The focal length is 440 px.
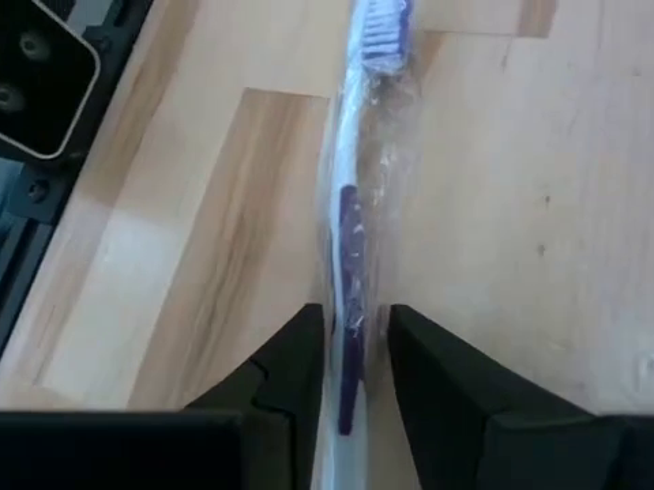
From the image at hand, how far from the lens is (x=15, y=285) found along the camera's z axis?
150mm

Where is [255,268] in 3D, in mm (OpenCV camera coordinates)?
(-21, 7, 126)

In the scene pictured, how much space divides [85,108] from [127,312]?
0.243 feet

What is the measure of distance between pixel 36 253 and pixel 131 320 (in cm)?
5.0

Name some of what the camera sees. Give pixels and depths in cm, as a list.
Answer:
- wrapped purple handle (350,306): 11.1 cm

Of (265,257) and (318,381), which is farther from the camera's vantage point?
(265,257)

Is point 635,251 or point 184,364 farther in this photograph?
point 184,364

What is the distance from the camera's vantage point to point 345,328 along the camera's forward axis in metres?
0.109

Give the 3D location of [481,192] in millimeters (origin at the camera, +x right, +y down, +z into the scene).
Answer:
(40, -13, 114)

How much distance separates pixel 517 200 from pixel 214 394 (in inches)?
3.39

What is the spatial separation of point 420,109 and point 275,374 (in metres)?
0.088

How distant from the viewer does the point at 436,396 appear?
0.242ft

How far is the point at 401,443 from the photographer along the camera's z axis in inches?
4.09

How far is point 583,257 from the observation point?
104 millimetres

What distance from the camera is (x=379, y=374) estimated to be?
109mm

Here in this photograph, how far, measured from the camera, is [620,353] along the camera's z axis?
97 mm

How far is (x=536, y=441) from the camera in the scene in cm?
4.7

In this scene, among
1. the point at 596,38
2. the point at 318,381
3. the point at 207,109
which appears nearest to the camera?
the point at 318,381
